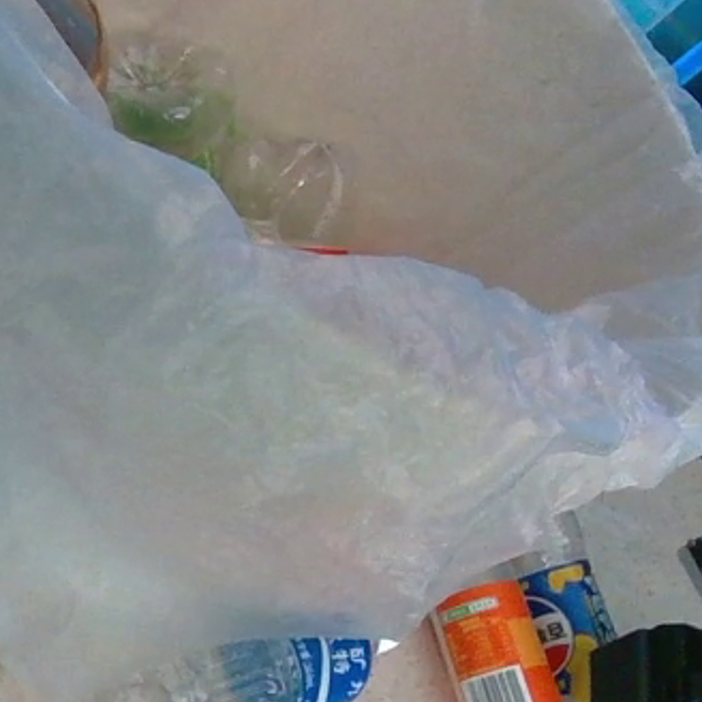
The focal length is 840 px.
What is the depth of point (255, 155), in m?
0.379
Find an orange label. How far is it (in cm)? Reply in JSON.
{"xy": [495, 655], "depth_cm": 47.5}
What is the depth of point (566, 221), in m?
0.305
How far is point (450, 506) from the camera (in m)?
0.112
